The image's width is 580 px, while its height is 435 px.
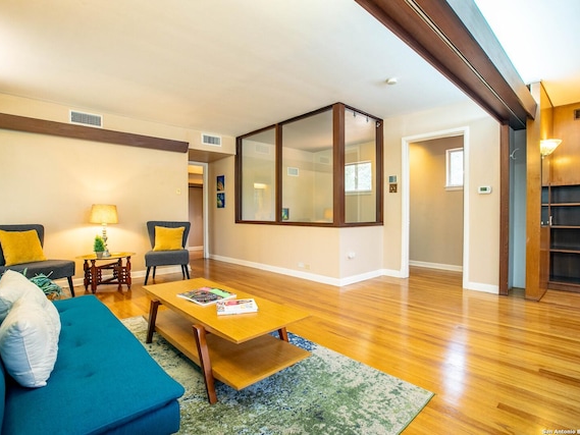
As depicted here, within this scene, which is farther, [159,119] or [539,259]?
[159,119]

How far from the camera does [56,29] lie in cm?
273

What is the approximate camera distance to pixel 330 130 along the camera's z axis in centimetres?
477

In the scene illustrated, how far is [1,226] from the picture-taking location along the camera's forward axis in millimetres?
3887

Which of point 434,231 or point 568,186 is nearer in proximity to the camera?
point 568,186

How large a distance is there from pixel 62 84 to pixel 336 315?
14.0 ft

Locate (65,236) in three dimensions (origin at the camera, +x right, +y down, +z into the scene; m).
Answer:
(-3.28, 0.28, 4.62)

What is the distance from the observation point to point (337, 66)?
328cm

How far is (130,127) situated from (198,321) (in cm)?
437

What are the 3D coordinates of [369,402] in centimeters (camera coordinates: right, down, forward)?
(45, 104, 169)

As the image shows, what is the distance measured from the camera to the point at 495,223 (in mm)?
3990

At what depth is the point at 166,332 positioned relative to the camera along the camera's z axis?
2.30m

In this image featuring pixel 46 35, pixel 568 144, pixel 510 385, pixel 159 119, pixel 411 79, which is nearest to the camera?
pixel 510 385

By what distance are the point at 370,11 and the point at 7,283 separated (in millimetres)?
2475

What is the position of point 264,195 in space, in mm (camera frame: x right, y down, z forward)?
(-485, -438, 5951)

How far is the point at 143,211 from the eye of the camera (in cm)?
529

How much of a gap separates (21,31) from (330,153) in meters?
3.64

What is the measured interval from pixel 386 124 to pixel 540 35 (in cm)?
254

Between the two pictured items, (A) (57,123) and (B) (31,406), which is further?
(A) (57,123)

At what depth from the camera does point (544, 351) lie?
2.26 metres

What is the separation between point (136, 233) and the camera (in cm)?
523

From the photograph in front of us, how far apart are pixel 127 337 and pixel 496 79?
342cm

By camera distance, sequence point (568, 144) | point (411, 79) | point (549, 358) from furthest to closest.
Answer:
point (568, 144) > point (411, 79) > point (549, 358)
